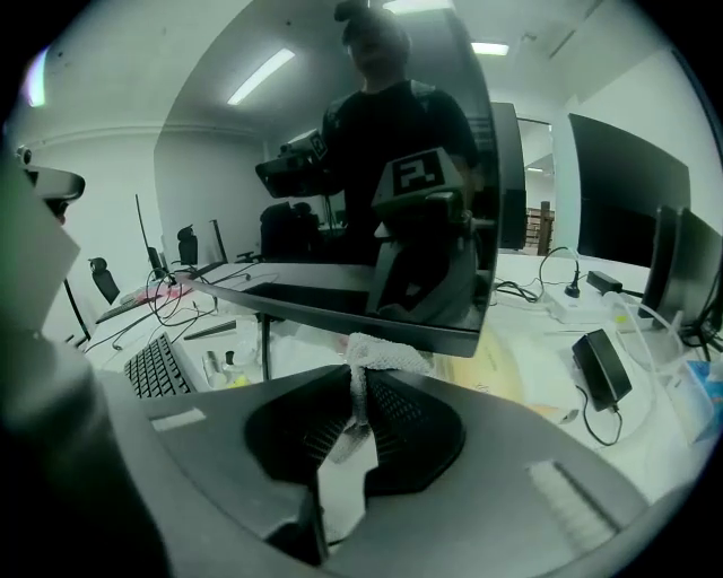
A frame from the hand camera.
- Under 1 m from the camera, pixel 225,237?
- nope
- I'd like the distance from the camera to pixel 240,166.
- approximately 2.55 m
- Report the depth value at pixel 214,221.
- approximately 2.43 m
